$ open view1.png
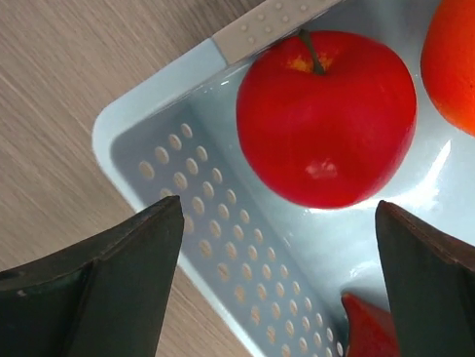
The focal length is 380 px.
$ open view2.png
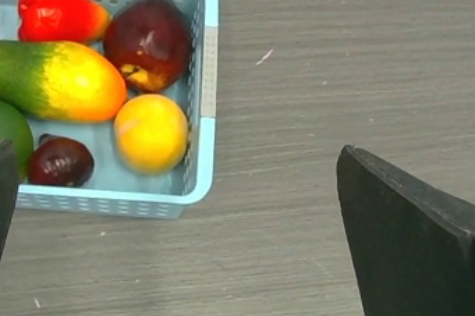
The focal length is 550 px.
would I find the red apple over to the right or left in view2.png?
Left.

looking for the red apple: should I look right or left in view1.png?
Right.

